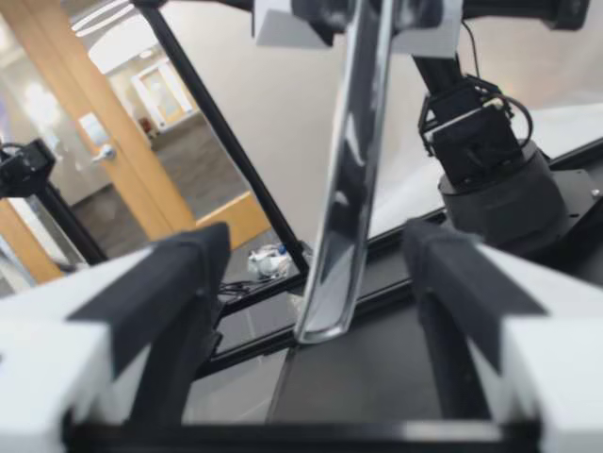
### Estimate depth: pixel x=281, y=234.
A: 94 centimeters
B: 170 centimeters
A: 94 centimeters

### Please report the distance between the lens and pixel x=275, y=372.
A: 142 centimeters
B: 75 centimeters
B: 75 centimeters

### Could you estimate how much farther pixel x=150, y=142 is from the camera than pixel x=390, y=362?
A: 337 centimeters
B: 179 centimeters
A: 337 centimeters

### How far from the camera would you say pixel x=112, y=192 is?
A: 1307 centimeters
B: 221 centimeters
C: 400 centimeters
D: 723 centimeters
C: 400 centimeters

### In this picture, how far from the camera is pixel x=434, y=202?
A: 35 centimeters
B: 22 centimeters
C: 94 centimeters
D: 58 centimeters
C: 94 centimeters

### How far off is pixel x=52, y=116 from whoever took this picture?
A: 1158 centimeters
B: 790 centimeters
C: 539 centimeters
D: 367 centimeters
D: 367 centimeters

